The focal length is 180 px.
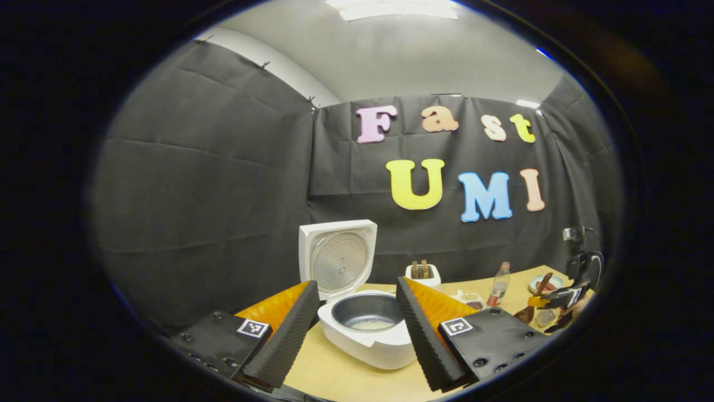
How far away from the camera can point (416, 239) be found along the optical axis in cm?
96.8

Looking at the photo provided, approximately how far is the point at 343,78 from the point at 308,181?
2.517 meters

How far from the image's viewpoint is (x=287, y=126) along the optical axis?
3.423 ft

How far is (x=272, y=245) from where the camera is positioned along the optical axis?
0.861 m

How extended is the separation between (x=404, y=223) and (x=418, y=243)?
163mm

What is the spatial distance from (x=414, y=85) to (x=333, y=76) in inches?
54.29

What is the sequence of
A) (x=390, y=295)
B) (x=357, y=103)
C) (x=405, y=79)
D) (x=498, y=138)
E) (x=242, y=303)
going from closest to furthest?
(x=390, y=295), (x=242, y=303), (x=498, y=138), (x=357, y=103), (x=405, y=79)

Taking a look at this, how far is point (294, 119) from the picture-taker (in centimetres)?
110.4

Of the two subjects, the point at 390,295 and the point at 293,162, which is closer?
the point at 390,295

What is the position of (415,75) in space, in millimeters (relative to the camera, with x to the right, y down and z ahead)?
(923, -2294, 1971)

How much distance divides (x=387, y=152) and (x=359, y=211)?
0.469 metres

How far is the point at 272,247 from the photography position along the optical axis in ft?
2.822

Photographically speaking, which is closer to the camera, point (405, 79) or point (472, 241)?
point (472, 241)

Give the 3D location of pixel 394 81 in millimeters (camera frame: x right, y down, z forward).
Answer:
(627, -2309, 2254)

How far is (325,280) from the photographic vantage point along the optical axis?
47.9 centimetres

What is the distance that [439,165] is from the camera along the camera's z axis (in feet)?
3.180

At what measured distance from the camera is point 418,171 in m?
1.017

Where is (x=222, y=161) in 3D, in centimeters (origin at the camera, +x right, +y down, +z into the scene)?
(-60.8, -21.8, 61.7)

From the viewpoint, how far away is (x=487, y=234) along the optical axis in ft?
2.761

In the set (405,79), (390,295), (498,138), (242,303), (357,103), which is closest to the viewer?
(390,295)

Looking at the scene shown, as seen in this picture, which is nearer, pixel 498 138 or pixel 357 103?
pixel 498 138

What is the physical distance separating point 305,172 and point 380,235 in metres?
0.704

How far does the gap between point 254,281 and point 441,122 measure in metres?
1.567
